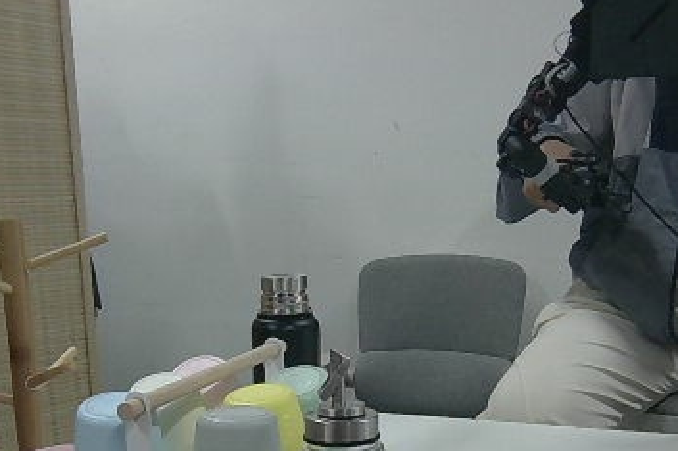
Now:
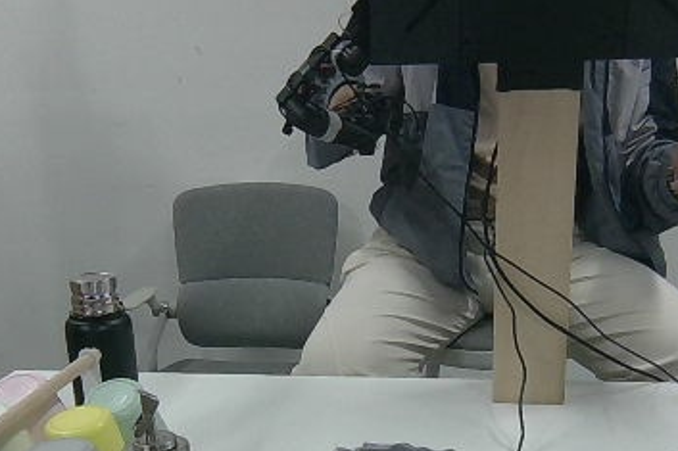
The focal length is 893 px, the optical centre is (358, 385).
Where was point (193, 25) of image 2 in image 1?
[393, 103]
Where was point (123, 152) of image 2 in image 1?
[316, 224]
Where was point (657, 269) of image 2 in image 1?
out of view
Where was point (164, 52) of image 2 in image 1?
[363, 128]
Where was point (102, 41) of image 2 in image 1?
[305, 118]
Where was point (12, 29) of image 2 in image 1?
[224, 107]
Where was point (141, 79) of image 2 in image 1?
[339, 154]
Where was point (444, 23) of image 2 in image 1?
[674, 31]
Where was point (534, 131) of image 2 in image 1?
out of view
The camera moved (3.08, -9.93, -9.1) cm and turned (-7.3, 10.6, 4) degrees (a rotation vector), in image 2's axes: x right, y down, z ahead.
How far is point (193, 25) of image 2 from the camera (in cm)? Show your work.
Match in image 1: (393, 103)
Lens distortion: small
Corrected for the turn = (393, 103) rotated by (7.3, -10.6, -4) degrees = (199, -29)
Shift in y = -29 − 25 = -54 px
Pixels from centre = -29 − 385 = -414 px
Depth = (focal length × move down − pixels from centre × move ahead) ÷ shift = (893 × (-9.93) − (-414) × (-9.1)) ÷ (-54) = (-8867.49 − 3767.4) ÷ (-54) = -12634.89 ÷ (-54) = 234.0 cm
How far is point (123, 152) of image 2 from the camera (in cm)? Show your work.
Match in image 1: (316, 224)
Lens distortion: small
Corrected for the turn = (316, 224) rotated by (7.3, -10.6, -4) degrees = (127, 106)
Shift in y = 106 − 152 = -46 px
Pixels from centre = 106 − 385 = -279 px
Depth = (focal length × move down − pixels from centre × move ahead) ÷ shift = (893 × (-9.93) − (-279) × (-9.1)) ÷ (-46) = (-8867.49 − 2538.9) ÷ (-46) = -11406.39 ÷ (-46) = 248.0 cm
